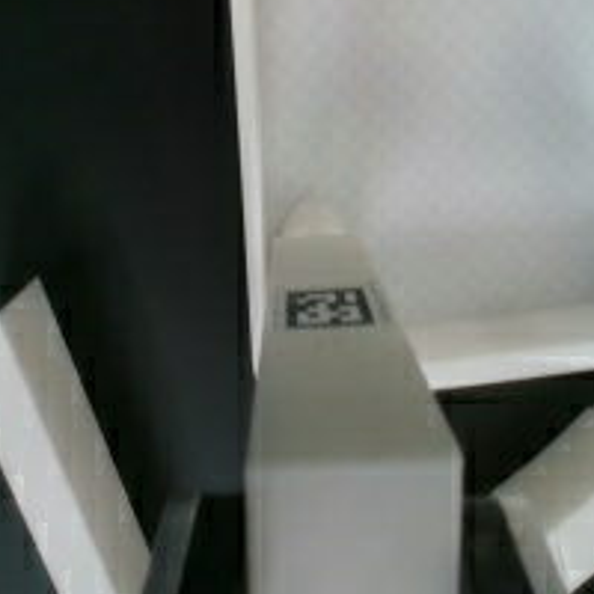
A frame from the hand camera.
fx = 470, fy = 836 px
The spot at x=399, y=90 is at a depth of 0.193 m.
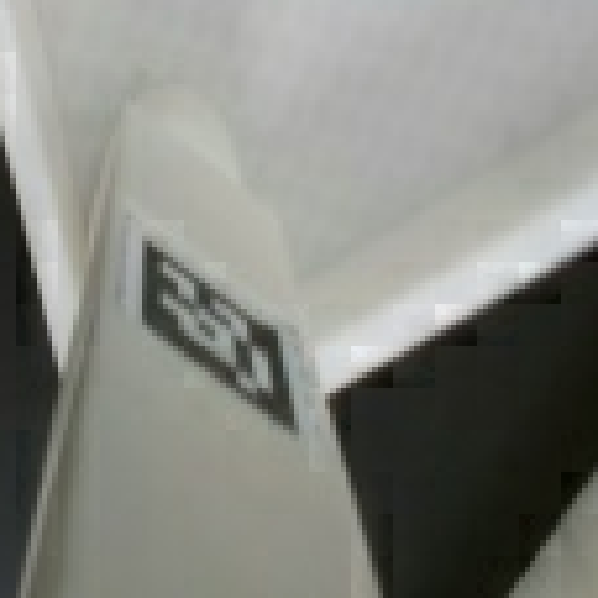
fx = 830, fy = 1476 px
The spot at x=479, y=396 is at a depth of 0.208 m.
